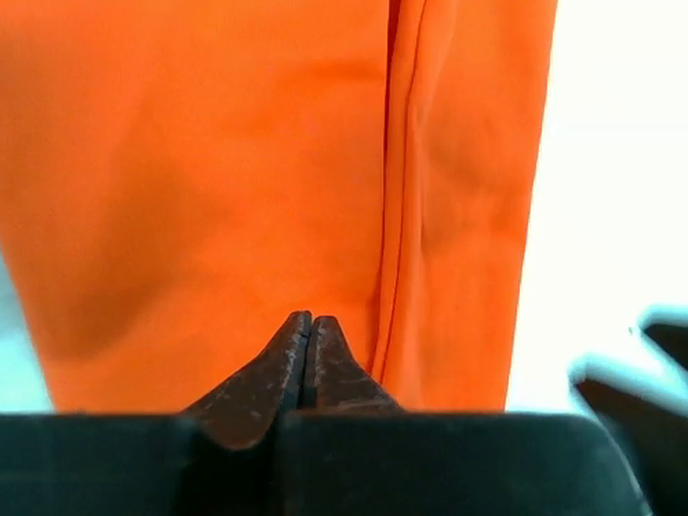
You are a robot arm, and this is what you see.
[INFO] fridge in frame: No.
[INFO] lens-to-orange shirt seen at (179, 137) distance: 6.9 inches.
